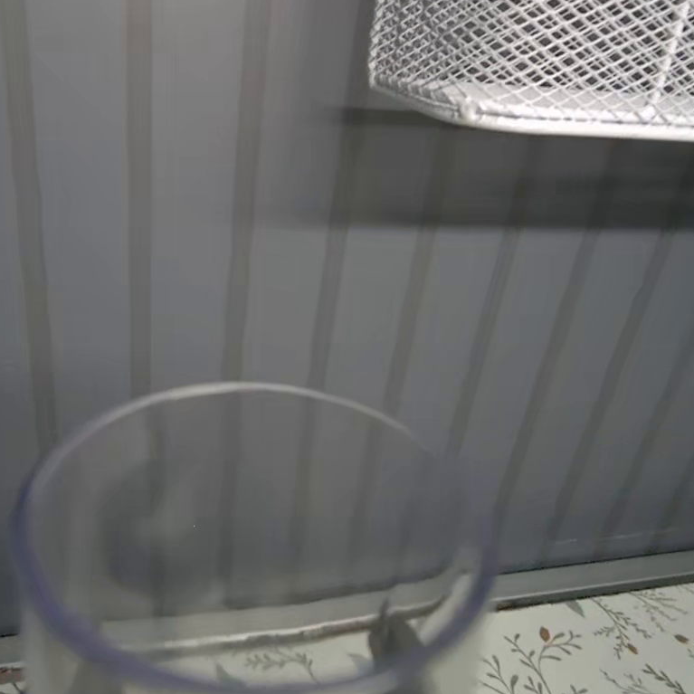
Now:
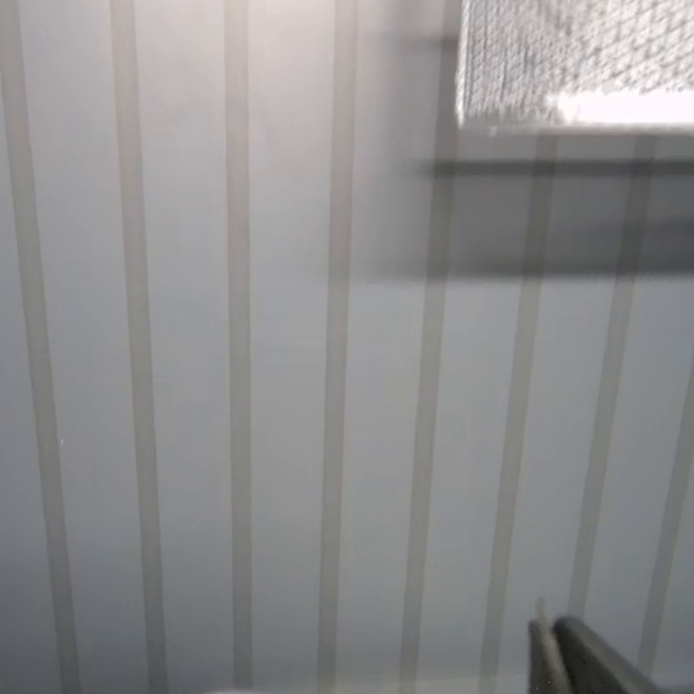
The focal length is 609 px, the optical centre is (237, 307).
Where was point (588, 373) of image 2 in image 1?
[469, 314]
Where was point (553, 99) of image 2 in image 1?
[458, 97]
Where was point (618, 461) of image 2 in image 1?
[486, 390]
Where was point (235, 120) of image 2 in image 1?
[138, 49]
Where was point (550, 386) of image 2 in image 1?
[434, 326]
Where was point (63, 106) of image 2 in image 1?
out of view
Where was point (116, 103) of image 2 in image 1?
[0, 19]
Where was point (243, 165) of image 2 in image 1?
[146, 99]
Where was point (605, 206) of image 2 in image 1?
[503, 162]
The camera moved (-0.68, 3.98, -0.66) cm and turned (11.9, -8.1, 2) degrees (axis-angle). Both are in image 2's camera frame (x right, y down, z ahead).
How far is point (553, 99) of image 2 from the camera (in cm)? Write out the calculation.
Match in image 1: (458, 97)
Lens distortion: small, but non-square pixels can throw off triangulation
Depth by eye ≈ 20.7 cm
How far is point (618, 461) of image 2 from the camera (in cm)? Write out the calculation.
Match in image 1: (486, 390)
Lens distortion: small, but non-square pixels can throw off triangulation
Depth by eye ≈ 38.4 cm
